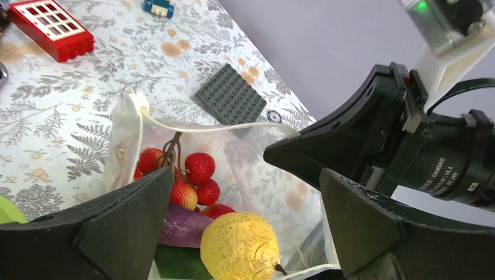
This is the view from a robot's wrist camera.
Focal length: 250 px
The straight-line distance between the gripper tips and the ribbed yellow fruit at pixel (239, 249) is 97 millimeters.
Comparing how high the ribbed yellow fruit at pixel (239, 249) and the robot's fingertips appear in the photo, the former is lower.
